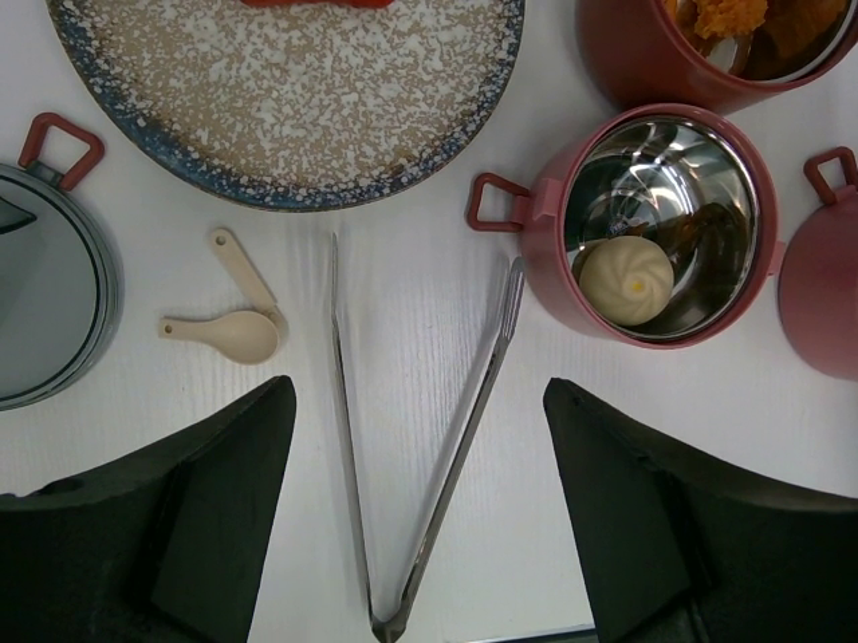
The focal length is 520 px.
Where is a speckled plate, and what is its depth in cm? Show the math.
Pixel: (304, 106)
Opposite edges: (101, 105), (495, 105)
Apparent span = 495 - 101 = 394 px
Real span: about 22.8 cm
Distance from the camera = focal length * real span / apparent span = 520 * 22.8 / 394 = 30.1 cm
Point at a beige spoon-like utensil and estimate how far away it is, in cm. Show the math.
Pixel: (243, 335)
Opposite edges: (164, 338), (279, 338)
Apparent span = 279 - 164 = 115 px
Real span: about 7.2 cm
Distance from the camera = focal length * real span / apparent span = 520 * 7.2 / 115 = 32.6 cm
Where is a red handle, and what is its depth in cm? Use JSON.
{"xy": [43, 121], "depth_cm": 29.9}
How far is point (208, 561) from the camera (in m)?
0.091
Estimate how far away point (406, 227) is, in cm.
34.3
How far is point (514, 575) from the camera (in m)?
0.376
